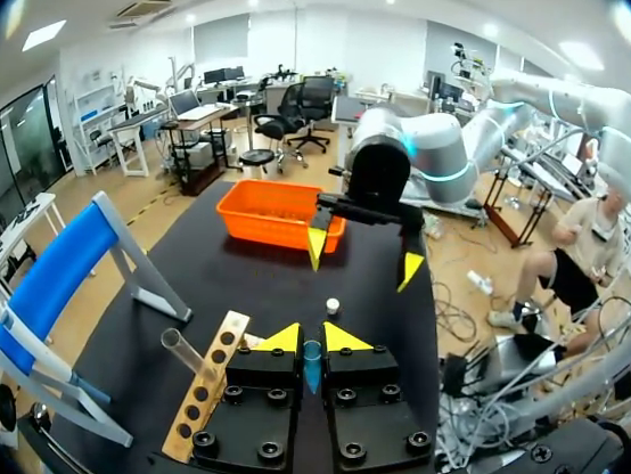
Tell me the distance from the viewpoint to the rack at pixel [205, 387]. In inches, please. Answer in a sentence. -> In camera coordinates, the rack at pixel [205, 387] has a depth of 9.6 inches.
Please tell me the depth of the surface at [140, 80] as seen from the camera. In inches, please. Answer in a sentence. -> Judging by eye, the surface at [140, 80] is 63.7 inches from the camera.
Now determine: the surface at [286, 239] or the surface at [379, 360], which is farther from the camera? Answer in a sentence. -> Of the surface at [286, 239] and the surface at [379, 360], the one with the larger depth is the surface at [286, 239].
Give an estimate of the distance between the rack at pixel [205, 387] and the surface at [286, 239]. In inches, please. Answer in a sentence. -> A straight line from the rack at pixel [205, 387] to the surface at [286, 239] would be 14.3 inches long.
